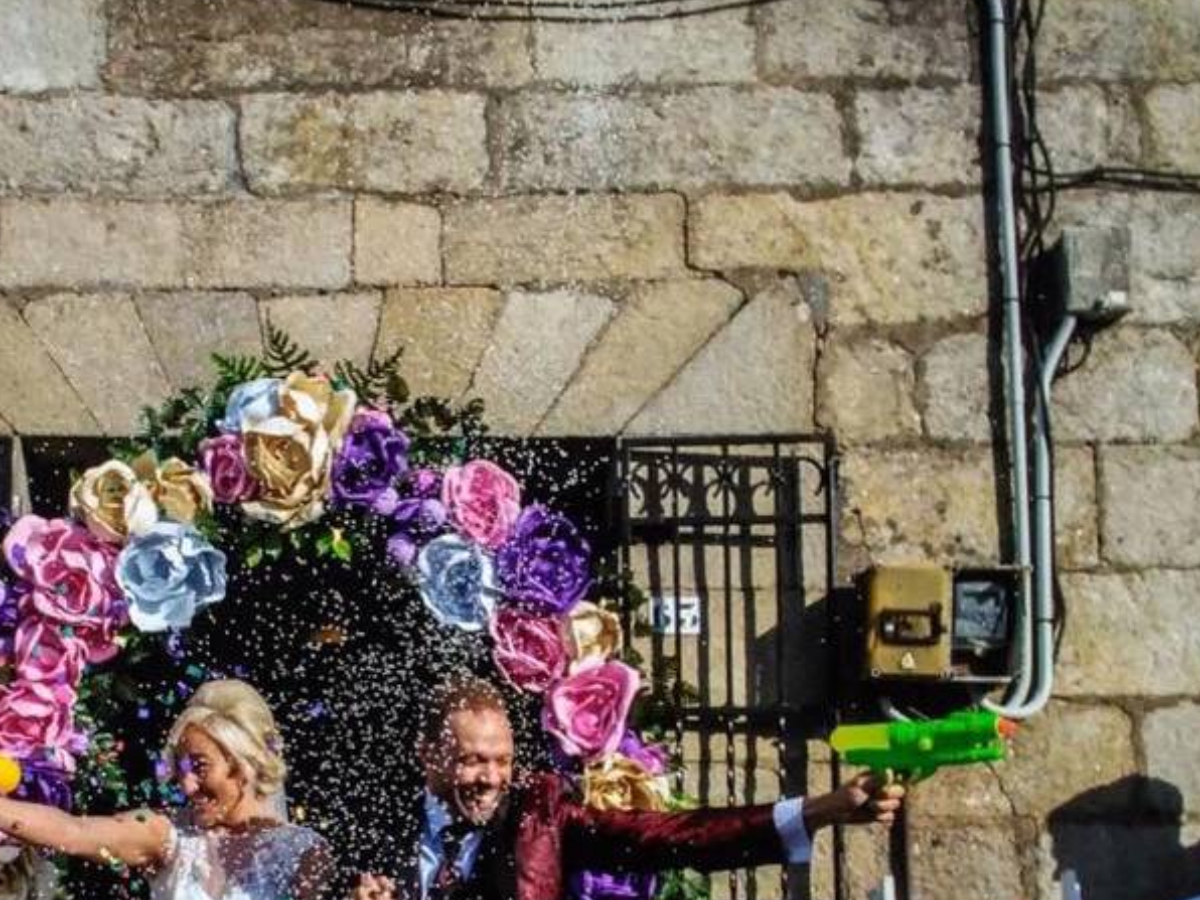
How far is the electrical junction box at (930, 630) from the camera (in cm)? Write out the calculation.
Opposite edges: (861, 623), (1023, 623)
Physical size ≈ 36.0 cm
Apparent size = 1023 - 861 = 162 px
Focal length ≈ 2050 px
Distance = focal length * physical size / apparent size = 2050 * 36.0 / 162 = 455.6 cm
